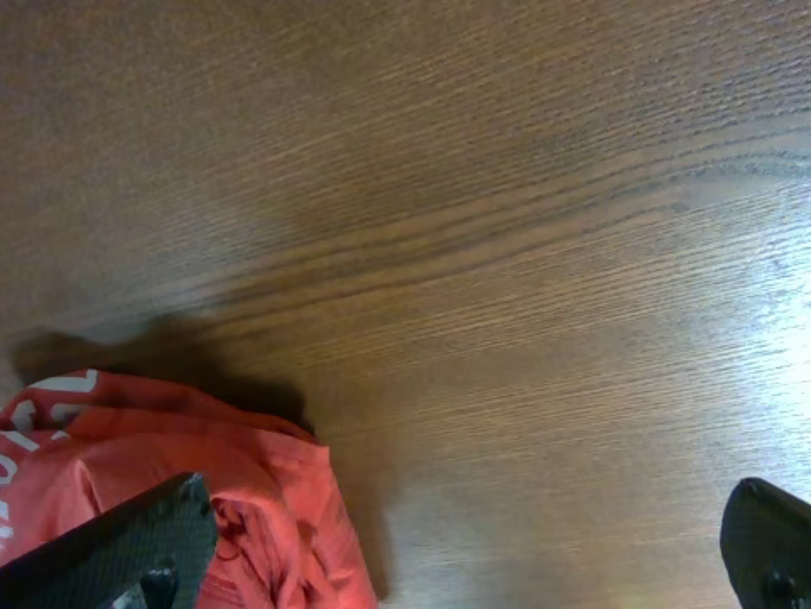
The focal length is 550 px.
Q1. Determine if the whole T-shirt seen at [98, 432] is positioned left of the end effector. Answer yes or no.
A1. Yes

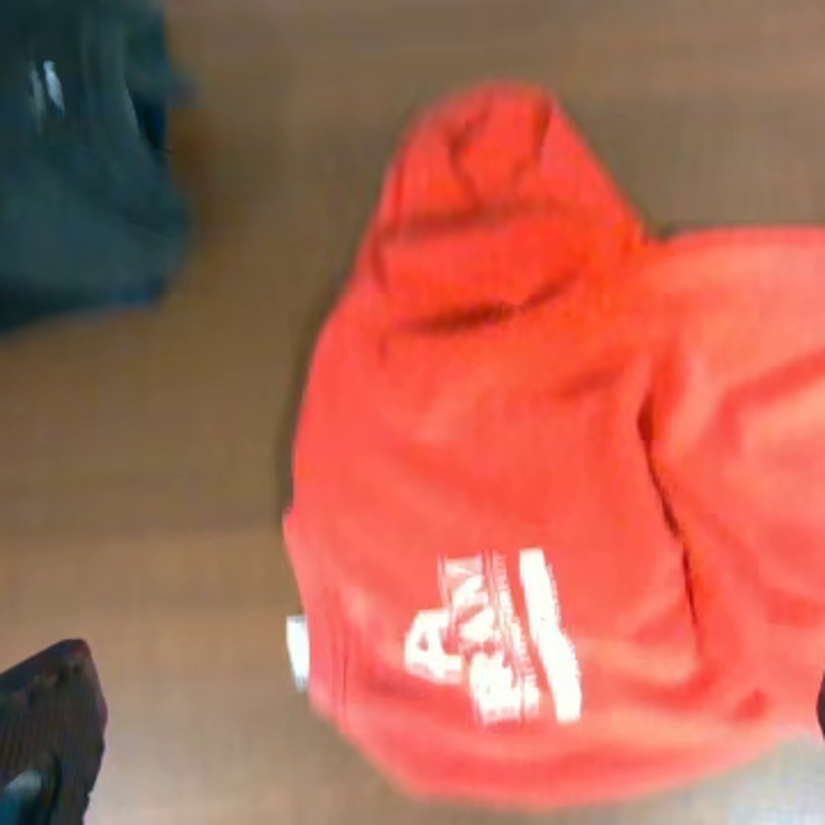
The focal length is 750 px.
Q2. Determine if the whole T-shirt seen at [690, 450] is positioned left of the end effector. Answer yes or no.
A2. No

